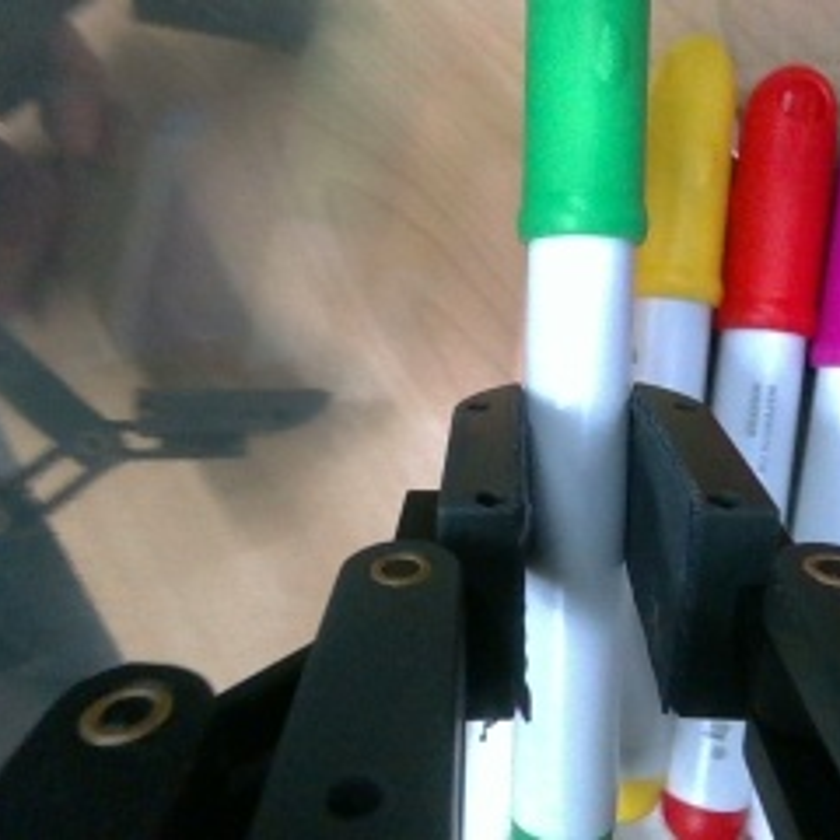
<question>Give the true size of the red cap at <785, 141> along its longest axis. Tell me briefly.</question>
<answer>Maybe 4.5 centimetres.</answer>
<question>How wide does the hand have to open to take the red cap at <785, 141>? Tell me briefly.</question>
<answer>My estimate is 1.6 centimetres.</answer>
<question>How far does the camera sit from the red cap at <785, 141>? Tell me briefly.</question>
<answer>Roughly 12.8 centimetres from the viewpoint.</answer>
